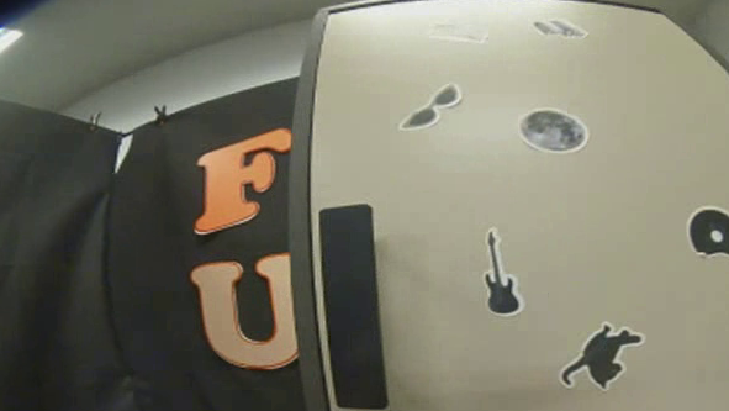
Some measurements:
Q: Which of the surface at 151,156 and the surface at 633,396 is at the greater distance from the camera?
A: the surface at 151,156
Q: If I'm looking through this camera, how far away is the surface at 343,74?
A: 13.9 inches
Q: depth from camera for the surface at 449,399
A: 8.7 inches
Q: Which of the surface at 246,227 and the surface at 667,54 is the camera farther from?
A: the surface at 246,227
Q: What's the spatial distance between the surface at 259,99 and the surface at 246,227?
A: 15.7 inches
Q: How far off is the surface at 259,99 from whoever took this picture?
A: 39.4 inches
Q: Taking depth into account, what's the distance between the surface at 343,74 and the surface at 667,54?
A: 11.8 inches
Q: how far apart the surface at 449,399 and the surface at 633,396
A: 5.1 inches
